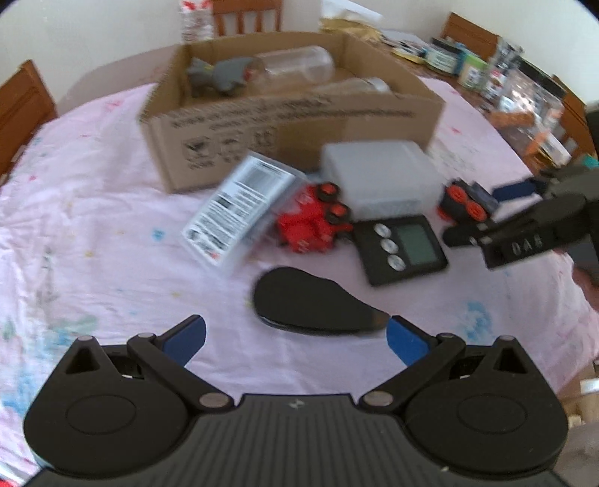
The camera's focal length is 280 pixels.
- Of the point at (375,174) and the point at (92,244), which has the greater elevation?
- The point at (375,174)
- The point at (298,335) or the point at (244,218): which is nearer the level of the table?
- The point at (298,335)
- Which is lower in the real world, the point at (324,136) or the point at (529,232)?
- The point at (324,136)
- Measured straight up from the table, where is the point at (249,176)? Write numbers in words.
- Three centimetres
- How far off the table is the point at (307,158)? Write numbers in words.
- Two centimetres
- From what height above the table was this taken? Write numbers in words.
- Seventeen centimetres
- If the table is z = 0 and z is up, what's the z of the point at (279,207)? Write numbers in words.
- Three centimetres
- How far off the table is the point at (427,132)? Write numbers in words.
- Four centimetres
